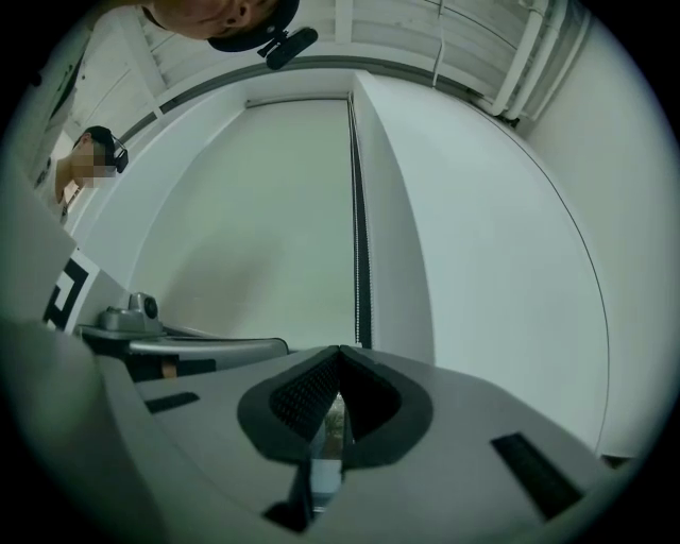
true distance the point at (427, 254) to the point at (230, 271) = 39.3cm.
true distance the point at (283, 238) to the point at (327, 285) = 15.8cm.
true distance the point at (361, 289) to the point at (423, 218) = 21.9cm.
